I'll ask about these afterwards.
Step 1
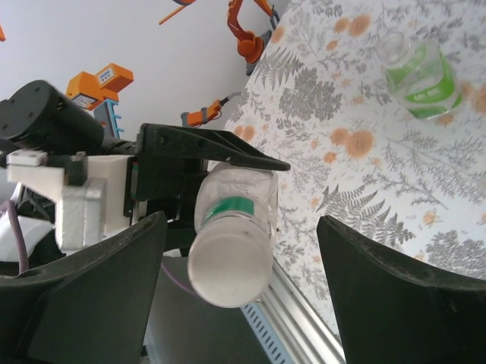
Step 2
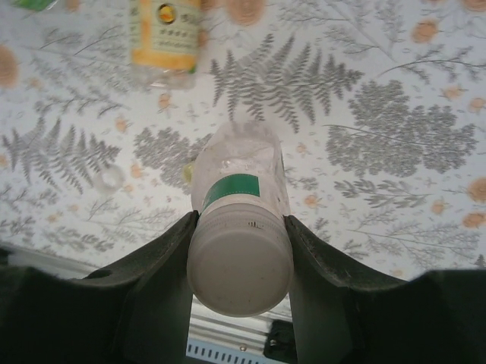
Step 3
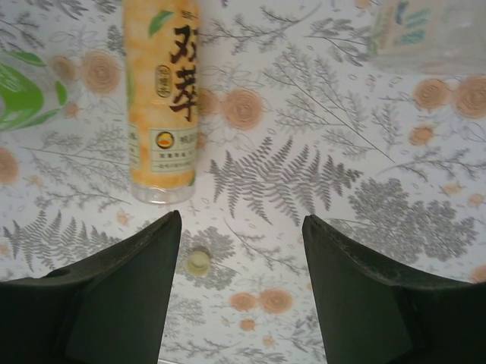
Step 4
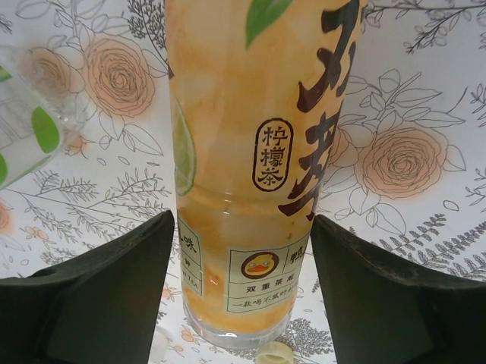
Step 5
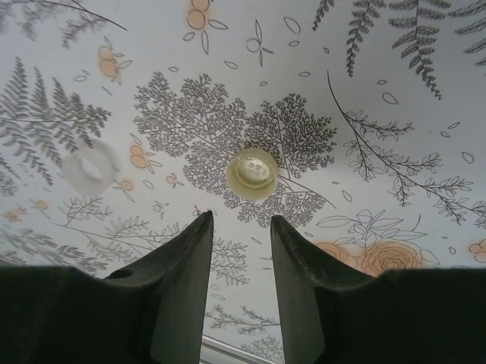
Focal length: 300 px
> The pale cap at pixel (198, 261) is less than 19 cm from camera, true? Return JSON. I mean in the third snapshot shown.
{"estimate": false}
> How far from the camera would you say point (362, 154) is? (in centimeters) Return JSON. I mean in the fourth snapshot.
{"estimate_cm": 14.6}
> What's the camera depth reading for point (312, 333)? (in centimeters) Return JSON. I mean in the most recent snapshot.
{"estimate_cm": 6.1}
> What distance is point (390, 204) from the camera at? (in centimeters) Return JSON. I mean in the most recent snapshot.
{"estimate_cm": 17.3}
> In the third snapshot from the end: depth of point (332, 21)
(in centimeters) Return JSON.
{"estimate_cm": 26.1}
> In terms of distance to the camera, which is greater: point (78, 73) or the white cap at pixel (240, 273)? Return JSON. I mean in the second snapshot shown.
{"estimate": "point (78, 73)"}
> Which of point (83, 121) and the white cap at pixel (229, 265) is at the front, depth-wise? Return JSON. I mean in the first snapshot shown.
{"estimate": "white cap at pixel (229, 265)"}
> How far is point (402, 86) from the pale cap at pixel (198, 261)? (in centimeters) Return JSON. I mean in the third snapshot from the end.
{"estimate_cm": 28.9}
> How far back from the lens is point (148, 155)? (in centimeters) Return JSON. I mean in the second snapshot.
{"estimate_cm": 36.3}
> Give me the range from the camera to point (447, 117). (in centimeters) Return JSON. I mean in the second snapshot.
{"estimate_cm": 30.9}
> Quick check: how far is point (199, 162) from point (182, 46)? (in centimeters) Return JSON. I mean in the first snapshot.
{"estimate_cm": 51.1}
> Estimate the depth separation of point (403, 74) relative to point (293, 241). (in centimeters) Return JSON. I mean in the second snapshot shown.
{"estimate_cm": 18.5}
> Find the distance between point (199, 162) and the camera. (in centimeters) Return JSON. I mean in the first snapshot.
{"estimate_cm": 28.3}
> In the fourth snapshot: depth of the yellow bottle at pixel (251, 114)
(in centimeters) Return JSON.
{"estimate_cm": 8.3}
